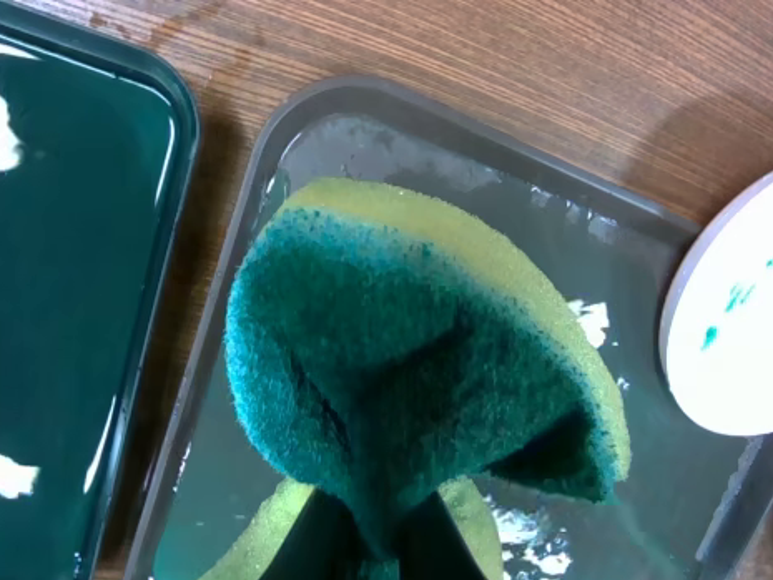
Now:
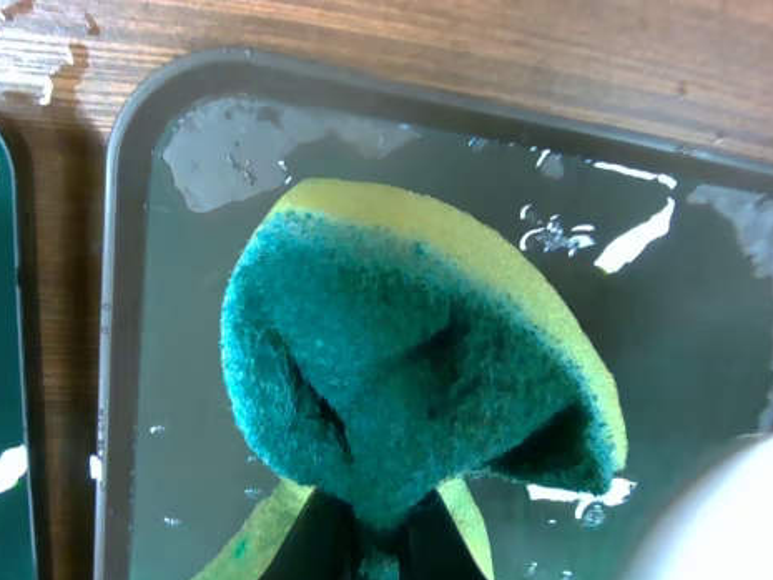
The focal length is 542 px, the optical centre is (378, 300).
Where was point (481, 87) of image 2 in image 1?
[552, 149]
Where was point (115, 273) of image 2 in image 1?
[228, 247]
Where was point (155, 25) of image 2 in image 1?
[309, 47]
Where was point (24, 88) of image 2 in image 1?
[191, 76]
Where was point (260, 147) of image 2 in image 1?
[370, 163]
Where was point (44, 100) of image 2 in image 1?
[204, 89]
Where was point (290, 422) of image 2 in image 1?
moved
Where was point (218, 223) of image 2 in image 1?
hidden
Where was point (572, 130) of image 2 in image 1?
[619, 198]
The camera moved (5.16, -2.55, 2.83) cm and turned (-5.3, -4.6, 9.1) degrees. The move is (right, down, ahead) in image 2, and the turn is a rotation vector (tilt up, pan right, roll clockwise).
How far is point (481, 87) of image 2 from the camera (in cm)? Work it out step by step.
In image 1: (552, 149)
Lens distortion: small
With the camera's turn undone = (552, 149) rotated by (5.3, 4.6, -9.1) degrees = (576, 57)
Shift in x = 576 − 481 = 95 px
Pixels from centre = 576 − 378 = 198 px
Depth = (focal length × move right − pixels from centre × move ahead) / shift = (542 × 5.16 − 198 × 2.83) / 95 = (2796.72 − 560.34) / 95 = 2236.38 / 95 = 23.5 cm
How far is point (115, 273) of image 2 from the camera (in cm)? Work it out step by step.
In image 1: (228, 247)
Lens distortion: small
With the camera's turn undone = (228, 247) rotated by (5.3, 4.6, -9.1) degrees = (262, 218)
Shift in x = 262 − 115 = 147 px
Pixels from centre = 262 − 378 = -116 px
Depth = (focal length × move right − pixels from centre × move ahead) / shift = (542 × 5.16 − (-116) × 2.83) / 147 = (2796.72 − (-328.28)) / 147 = 3125 / 147 = 21.3 cm
